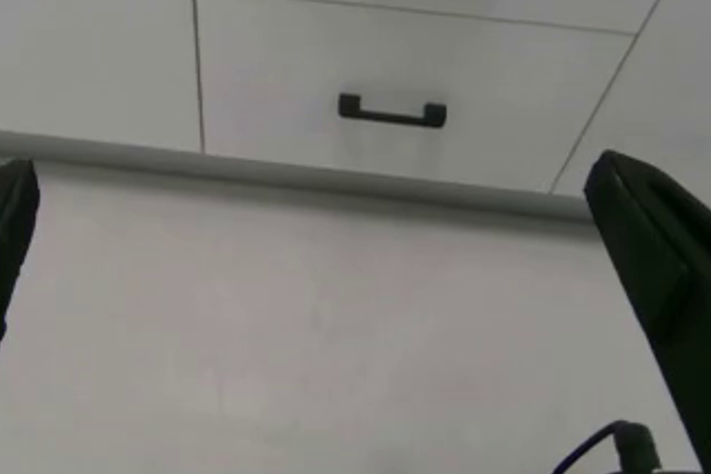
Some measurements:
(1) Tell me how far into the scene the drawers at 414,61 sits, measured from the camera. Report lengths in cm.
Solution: It's roughly 62.7 cm from the lens.
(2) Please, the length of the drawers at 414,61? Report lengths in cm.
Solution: Probably 34.7 cm.
